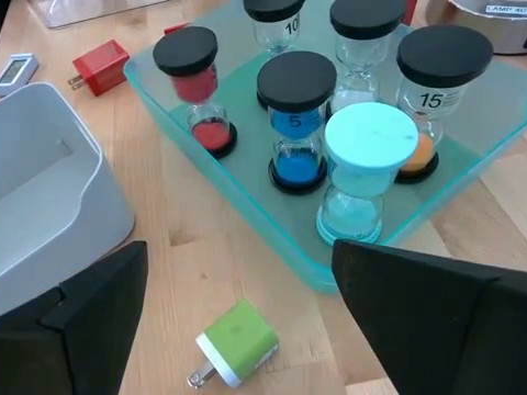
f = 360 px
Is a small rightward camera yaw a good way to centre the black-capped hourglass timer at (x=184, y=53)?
no
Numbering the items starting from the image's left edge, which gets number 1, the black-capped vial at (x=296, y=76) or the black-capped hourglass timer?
the black-capped hourglass timer
